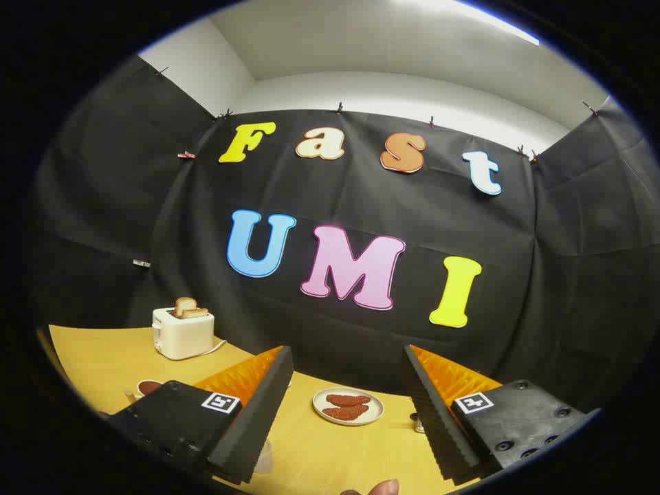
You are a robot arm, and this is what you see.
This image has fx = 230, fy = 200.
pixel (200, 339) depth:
61 centimeters
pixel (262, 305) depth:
85 centimeters
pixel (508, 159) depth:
73 centimeters
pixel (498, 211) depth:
70 centimeters
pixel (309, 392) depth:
51 centimeters
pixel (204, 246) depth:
98 centimeters
